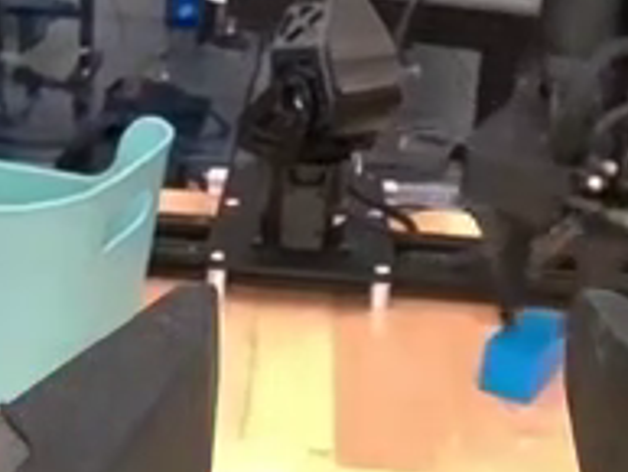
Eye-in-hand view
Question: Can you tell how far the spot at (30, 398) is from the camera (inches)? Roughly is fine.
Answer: 3 inches

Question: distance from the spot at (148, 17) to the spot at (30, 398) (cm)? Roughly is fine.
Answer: 344 centimeters

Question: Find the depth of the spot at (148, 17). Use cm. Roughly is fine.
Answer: 340 centimeters

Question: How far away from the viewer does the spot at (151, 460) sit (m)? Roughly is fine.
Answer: 0.08 meters

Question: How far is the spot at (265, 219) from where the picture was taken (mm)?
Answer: 701 millimeters

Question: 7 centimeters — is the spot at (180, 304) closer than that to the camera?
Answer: no

